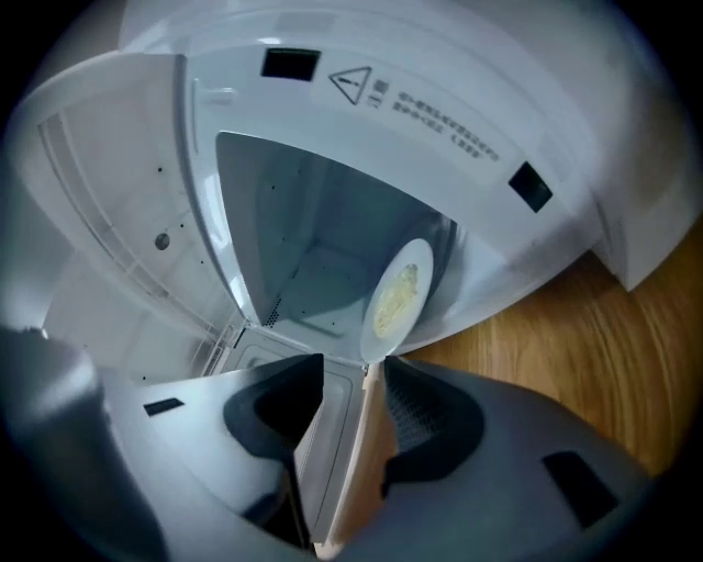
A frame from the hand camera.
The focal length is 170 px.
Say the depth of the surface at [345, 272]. Measured from the camera, the surface at [345, 272] is 38.9 centimetres away.
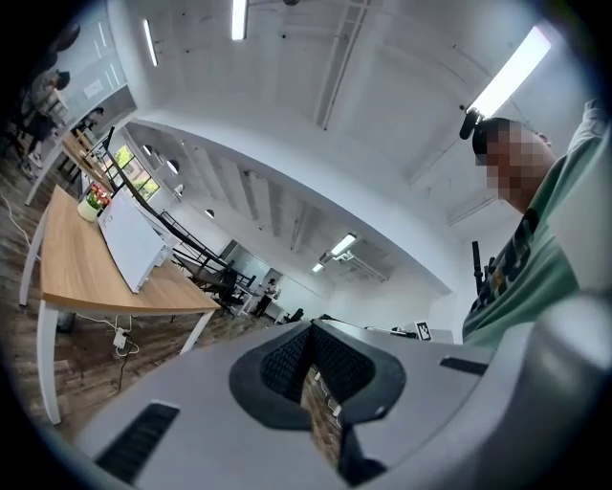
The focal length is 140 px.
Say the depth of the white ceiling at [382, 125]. Measured from the camera, the white ceiling at [382, 125] is 151.0 centimetres away.
